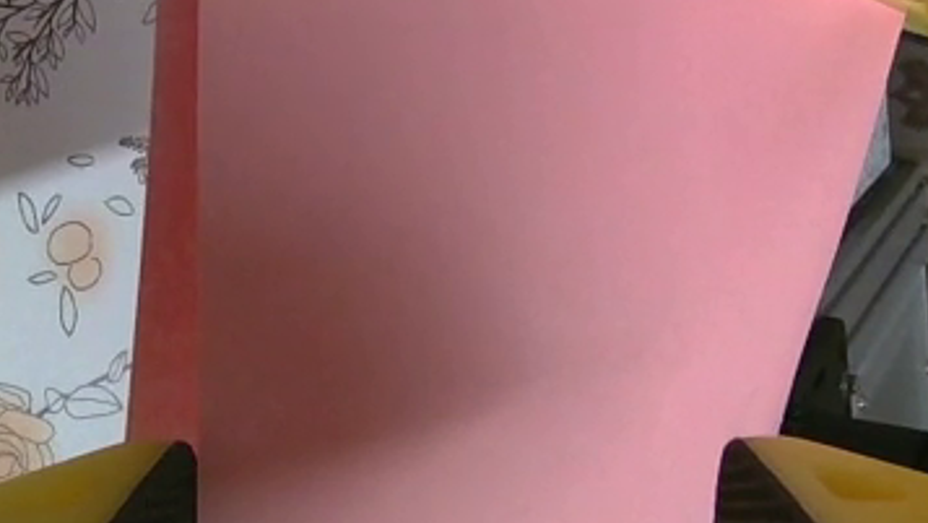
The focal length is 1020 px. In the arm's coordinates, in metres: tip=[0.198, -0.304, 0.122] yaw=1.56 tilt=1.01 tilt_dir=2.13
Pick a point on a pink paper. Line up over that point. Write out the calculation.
Pink paper: pixel (531, 126)
Going straight down, the gripper lands at: (341, 455)
Error right in the picture ≈ 0.016 m
Error up in the picture ≈ 0.033 m
Picture right, in the arm's axes = (cos(yaw), sin(yaw)) = (cos(1.56), sin(1.56)) = (0.011, 1.000)
Picture up, in the arm's axes = (-sin(yaw), cos(yaw)) = (-1.000, 0.011)
Move = error right × picture right + error up × picture up = 0.016 × (0.011, 1.000) + 0.033 × (-1.000, 0.011) = (-0.033, 0.016) m
New position = tip + move = (0.198, -0.304) + (-0.033, 0.016) = (0.165, -0.288) m
Length of the move = √((-0.033)² + 0.016²) = 0.037 m
Lined up before the move (within 0.02 m)? 0.037 ≥ 0.02, so no
